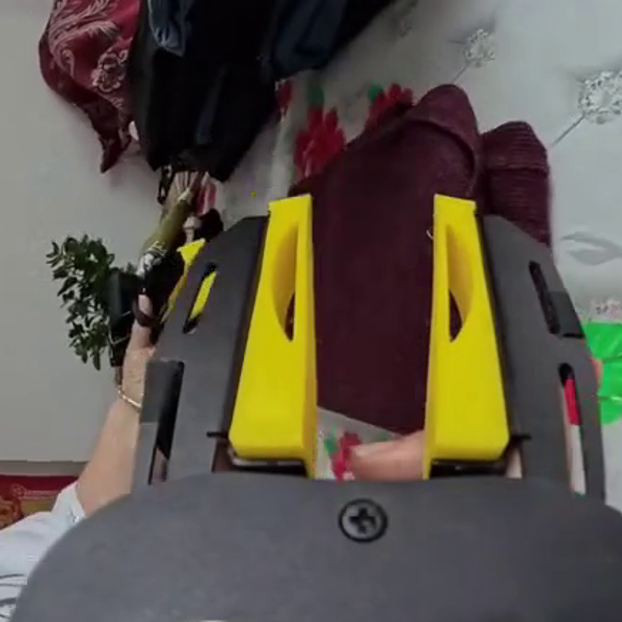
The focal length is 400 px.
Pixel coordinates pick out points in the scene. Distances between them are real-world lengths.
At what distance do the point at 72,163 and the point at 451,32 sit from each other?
1.666m

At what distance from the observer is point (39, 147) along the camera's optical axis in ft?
4.501

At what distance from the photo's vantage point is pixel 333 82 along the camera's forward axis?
0.473m

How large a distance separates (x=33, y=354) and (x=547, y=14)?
196.0 cm

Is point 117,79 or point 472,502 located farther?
point 117,79

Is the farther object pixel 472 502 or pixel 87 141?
pixel 87 141

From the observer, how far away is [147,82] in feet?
1.906

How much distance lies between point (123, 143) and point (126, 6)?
569 millimetres

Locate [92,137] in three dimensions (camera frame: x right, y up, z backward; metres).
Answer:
(-0.951, 0.676, -1.453)

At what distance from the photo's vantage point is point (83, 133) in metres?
1.433

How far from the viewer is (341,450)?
0.493 m

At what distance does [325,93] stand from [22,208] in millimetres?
1536

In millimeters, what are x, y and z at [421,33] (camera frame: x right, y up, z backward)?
(106, 265, -313)

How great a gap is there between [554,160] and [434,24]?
19.4 centimetres

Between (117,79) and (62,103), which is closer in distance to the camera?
(117,79)

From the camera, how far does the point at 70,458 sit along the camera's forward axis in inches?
66.27

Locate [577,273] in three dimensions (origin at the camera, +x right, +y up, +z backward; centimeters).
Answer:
(16.4, 1.6, -21.4)

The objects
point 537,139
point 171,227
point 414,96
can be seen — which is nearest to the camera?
point 537,139

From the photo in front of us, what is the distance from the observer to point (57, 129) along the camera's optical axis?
1.385m

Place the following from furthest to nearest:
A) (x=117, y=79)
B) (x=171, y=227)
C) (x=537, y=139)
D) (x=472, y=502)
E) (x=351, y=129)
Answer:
(x=117, y=79), (x=171, y=227), (x=351, y=129), (x=537, y=139), (x=472, y=502)

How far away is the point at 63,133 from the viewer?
139.8cm

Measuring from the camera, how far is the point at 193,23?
36.5 cm

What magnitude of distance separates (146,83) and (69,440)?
1.681 metres
